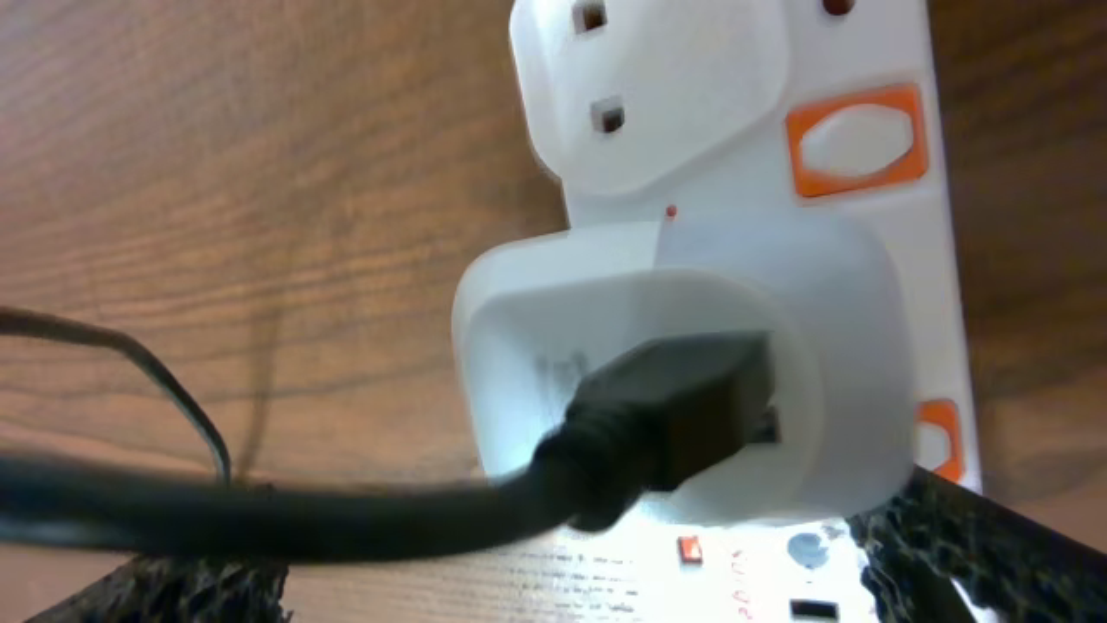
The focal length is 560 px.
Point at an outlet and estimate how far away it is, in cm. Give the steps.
Location: (654, 75)
Opposite edges: (523, 97), (780, 97)
Size in pixels = 780 - 523 = 257 px
True size: about 4.7 cm
Depth = focal length * true size / size in pixels = 560 * 4.7 / 257 = 10.2 cm
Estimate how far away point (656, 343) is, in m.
0.073
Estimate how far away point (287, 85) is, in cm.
17.2
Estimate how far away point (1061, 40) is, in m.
0.099
